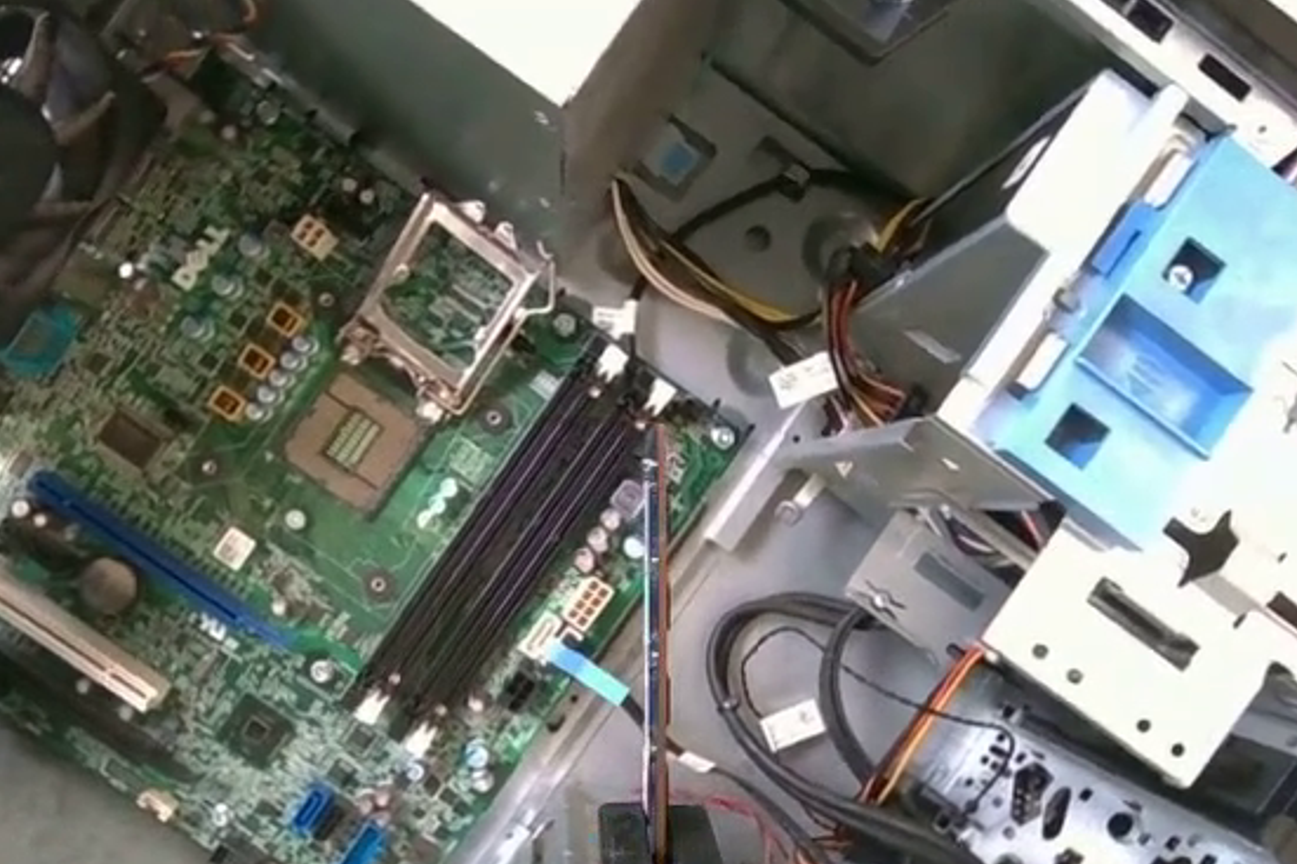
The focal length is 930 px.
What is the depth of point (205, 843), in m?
0.347
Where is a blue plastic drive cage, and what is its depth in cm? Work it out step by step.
Location: (1152, 361)
Edges: (1053, 494), (1282, 182)
Size in pixels = √((1282 - 1053)² + (494 - 182)²) = 387 px
Physical size ≈ 8.3 cm
Distance = focal length × physical size / size in pixels = 930 × 8.3 / 387 = 19.9 cm
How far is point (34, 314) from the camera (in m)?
0.317
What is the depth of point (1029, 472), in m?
0.202
